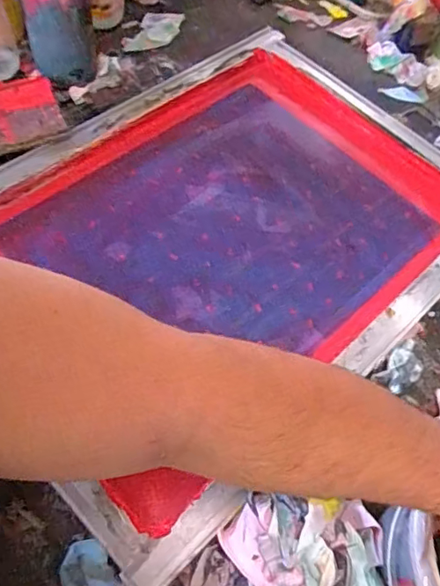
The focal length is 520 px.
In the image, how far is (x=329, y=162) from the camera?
85.8cm

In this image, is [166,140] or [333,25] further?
[333,25]

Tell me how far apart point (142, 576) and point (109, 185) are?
52.1cm

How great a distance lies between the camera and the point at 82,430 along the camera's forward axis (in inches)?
9.22

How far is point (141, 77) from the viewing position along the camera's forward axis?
3.023ft

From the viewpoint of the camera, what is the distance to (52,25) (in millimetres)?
847

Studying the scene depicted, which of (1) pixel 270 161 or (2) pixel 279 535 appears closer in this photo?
(2) pixel 279 535

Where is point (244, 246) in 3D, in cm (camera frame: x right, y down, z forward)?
(3.4, -6.2, 72.9)

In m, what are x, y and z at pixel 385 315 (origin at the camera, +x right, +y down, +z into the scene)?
(0.212, 0.030, 0.668)

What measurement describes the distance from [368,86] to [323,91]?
0.08 metres

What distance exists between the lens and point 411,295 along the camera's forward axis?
0.69 meters

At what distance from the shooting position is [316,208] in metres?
0.78

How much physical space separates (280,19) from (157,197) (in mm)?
530

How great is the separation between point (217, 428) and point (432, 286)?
53.4 cm

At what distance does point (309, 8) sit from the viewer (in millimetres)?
1110

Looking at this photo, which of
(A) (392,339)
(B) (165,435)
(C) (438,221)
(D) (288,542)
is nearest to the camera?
(B) (165,435)

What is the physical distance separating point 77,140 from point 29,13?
228 mm

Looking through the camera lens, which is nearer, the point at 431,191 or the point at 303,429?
the point at 303,429

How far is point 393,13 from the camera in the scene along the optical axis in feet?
3.26

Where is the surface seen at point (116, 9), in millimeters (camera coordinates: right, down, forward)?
(-182, -500, 968)

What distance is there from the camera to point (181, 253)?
725 mm

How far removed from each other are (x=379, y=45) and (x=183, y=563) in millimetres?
946

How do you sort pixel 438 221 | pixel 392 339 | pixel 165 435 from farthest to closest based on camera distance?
1. pixel 438 221
2. pixel 392 339
3. pixel 165 435
